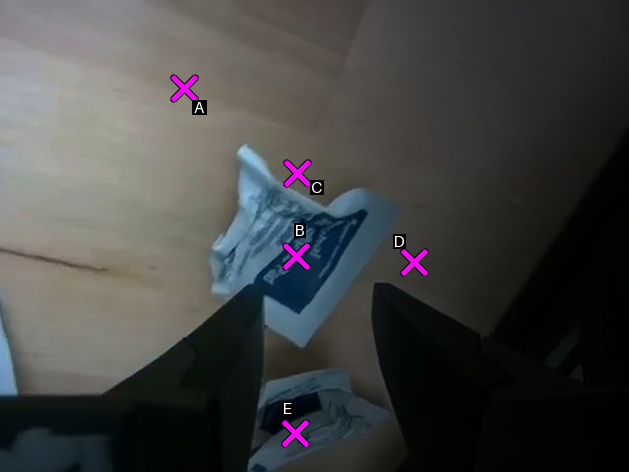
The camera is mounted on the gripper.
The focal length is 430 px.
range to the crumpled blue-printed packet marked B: 11 cm
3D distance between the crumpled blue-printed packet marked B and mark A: 5 cm
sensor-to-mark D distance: 13 cm
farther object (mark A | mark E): Mark E
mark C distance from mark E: 8 cm
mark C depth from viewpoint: 11 cm
